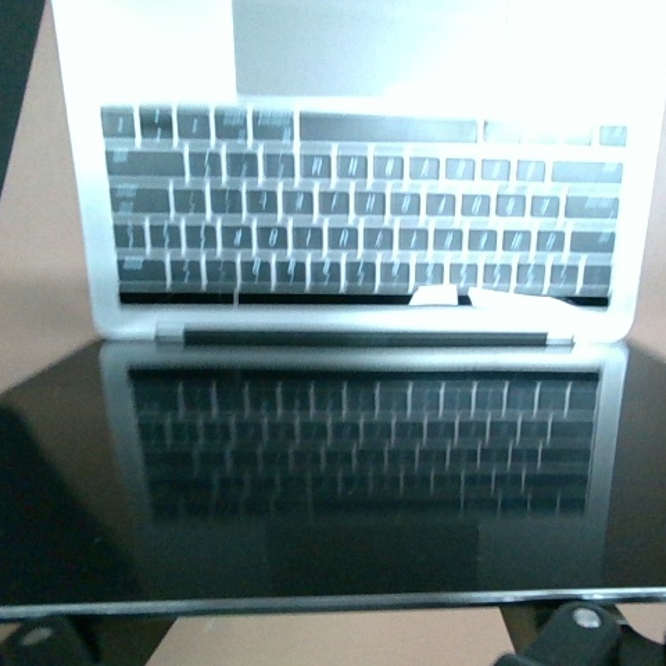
The end effector reaches the silver laptop at (x=299, y=165) with its fingertips after moving 3.0 centimetres left, 14.1 centimetres up and 12.5 centimetres forward.
